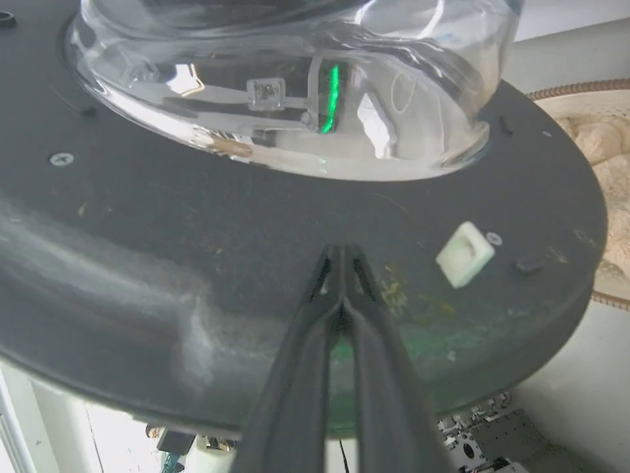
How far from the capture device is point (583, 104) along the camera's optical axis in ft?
1.228

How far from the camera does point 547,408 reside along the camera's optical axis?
1.875ft

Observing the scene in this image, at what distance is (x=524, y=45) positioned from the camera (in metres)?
0.530

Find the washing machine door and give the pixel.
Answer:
[178,223]

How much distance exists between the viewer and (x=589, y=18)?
0.391m

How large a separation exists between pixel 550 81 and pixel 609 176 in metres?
0.237

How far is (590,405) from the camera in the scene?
19.58 inches

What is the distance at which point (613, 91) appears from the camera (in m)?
0.321

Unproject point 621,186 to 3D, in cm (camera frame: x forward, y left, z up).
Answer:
(34.8, -36.1, 5.8)

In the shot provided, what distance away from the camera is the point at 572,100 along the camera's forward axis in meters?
0.370

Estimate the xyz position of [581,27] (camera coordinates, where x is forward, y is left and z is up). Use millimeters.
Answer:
(441, -402, 315)

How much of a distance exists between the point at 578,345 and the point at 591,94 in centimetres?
40.6

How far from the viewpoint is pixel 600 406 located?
1.585ft
